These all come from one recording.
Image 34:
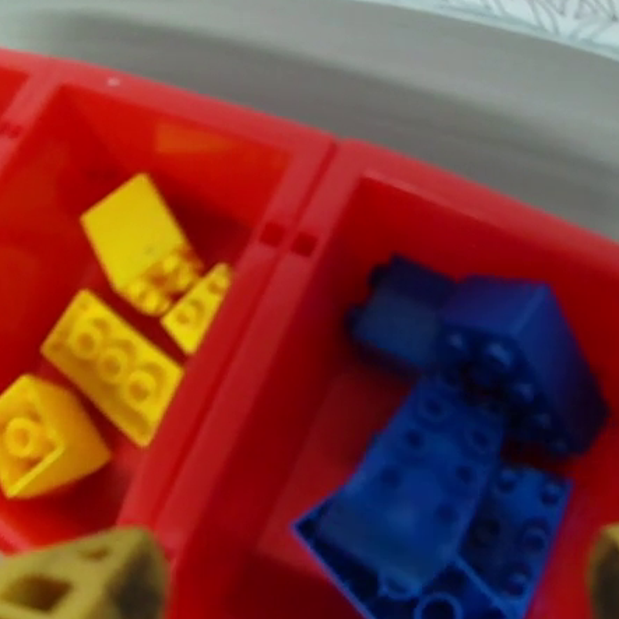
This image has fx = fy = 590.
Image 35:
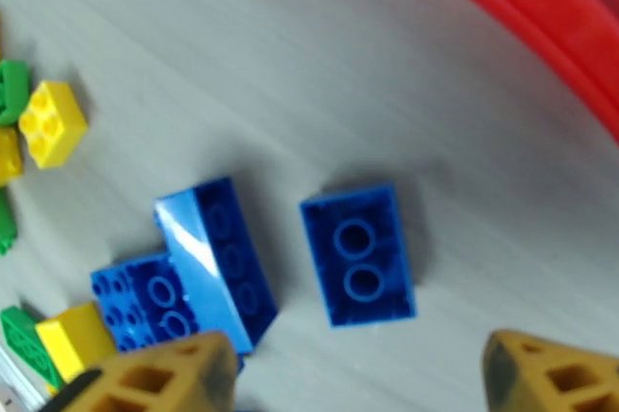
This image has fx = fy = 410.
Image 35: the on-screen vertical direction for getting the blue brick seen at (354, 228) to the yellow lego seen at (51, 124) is up
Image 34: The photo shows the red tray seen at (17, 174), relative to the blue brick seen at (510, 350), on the left.
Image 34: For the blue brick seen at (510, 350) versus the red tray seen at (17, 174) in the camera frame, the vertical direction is down.
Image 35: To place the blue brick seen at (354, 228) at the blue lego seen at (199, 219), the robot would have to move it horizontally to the left in the image.
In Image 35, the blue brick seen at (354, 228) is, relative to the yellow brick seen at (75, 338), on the right.
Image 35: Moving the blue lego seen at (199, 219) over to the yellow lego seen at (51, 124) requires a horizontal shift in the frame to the left.
